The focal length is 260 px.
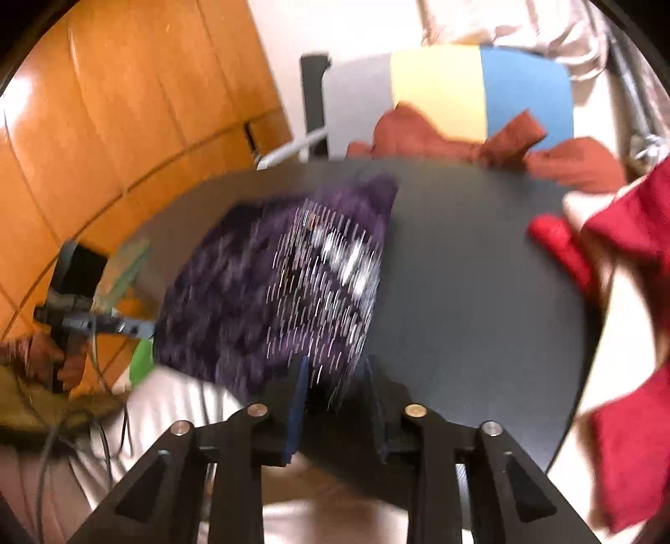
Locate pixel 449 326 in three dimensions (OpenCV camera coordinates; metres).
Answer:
(0.099, 0.029, 0.208)

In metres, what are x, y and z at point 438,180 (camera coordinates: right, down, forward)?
(0.188, -0.204, 0.409)

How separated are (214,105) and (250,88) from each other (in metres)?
0.294

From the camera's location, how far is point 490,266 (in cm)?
24.1

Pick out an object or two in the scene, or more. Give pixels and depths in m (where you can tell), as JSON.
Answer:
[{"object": "rust-coloured garment", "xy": [412, 134], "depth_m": 0.686}, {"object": "red garment", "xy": [628, 218]}, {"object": "purple garment", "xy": [272, 285]}]

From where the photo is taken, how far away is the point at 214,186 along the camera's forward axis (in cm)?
80.3

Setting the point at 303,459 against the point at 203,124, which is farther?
the point at 203,124

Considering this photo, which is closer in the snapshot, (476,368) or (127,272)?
(476,368)

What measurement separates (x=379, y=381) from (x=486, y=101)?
3.506 ft

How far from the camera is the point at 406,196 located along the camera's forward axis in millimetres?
385

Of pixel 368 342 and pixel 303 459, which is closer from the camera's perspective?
pixel 303 459

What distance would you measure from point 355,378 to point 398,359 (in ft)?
0.125

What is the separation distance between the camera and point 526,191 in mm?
332

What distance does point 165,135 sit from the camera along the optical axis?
0.879 m

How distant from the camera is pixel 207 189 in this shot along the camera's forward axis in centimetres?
80.5

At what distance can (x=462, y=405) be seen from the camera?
15.8 cm

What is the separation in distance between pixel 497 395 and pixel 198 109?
5.136 feet

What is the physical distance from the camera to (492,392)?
0.156m
